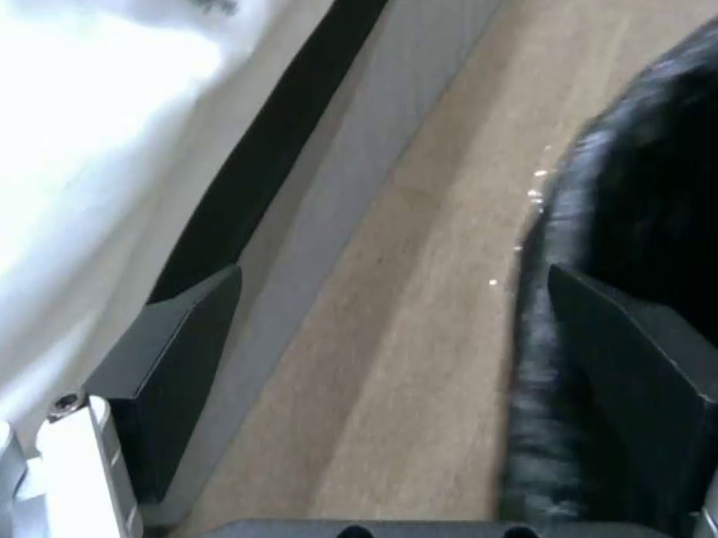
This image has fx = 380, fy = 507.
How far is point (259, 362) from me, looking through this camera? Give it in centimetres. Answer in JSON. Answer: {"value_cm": 42.2}
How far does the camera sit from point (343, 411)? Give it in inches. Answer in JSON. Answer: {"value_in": 16.3}
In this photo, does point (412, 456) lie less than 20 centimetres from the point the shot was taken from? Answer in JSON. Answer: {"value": false}
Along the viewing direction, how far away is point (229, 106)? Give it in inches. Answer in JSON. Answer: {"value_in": 8.6}
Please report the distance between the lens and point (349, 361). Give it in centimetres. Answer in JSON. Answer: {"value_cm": 43.2}
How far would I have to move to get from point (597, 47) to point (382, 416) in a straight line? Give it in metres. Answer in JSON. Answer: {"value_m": 0.473}
